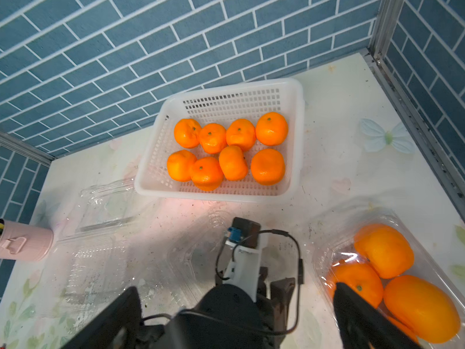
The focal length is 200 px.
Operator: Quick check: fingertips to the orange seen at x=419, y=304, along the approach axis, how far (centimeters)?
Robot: 9.6 cm.
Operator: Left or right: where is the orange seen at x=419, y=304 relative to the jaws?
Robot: Right.
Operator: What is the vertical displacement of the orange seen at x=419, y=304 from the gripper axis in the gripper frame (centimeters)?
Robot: Down: 15.6 cm.
